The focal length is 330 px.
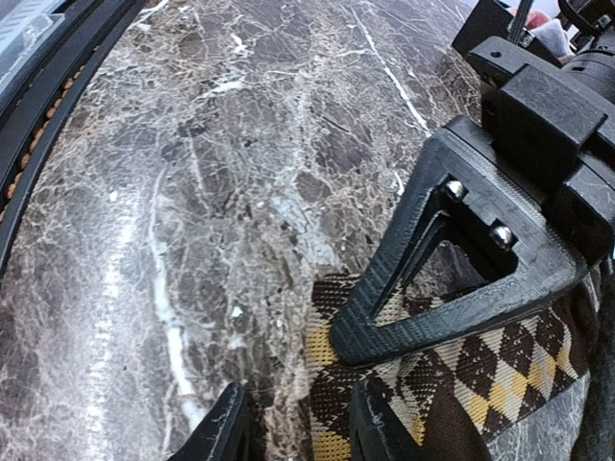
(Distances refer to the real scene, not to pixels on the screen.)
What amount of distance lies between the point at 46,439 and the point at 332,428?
0.101 meters

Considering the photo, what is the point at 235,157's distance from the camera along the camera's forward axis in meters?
0.148

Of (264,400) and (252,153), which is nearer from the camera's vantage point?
(264,400)

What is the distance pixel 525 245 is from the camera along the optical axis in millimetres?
75

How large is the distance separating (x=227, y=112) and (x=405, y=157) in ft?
0.334

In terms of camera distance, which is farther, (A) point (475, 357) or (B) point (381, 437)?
(A) point (475, 357)

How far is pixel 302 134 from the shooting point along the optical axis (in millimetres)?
166

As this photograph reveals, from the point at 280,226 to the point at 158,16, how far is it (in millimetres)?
191

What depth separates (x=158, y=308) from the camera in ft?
0.356

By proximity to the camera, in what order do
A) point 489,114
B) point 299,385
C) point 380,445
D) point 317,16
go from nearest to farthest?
point 380,445, point 489,114, point 299,385, point 317,16

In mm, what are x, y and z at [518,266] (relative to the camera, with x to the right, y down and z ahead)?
(59, 10, 74)

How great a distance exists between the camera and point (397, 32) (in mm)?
273

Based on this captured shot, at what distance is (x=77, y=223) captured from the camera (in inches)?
4.45

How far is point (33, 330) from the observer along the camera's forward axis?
8.9 centimetres

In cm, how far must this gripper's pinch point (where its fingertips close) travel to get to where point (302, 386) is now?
1.6

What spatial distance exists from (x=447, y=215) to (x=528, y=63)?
63 mm

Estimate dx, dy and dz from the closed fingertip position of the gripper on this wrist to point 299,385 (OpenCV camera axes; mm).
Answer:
(0, 3, 15)

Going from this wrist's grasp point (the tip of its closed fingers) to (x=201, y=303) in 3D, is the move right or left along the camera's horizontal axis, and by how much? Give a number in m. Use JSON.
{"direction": "left", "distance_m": 0.036}

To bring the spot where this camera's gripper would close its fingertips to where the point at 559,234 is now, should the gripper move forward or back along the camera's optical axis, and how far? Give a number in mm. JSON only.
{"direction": "back", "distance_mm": 24}

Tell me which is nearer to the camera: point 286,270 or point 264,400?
point 264,400

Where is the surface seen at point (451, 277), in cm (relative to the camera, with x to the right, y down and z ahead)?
(7.5, 2.3, 14.9)

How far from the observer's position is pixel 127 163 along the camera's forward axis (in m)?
0.132

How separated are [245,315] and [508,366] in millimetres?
127

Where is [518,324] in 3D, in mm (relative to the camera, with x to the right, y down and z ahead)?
(114, 49, 141)

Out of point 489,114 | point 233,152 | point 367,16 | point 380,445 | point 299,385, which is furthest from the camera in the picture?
point 367,16

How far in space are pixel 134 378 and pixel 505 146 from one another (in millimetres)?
140

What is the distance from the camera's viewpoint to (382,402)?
0.253 feet
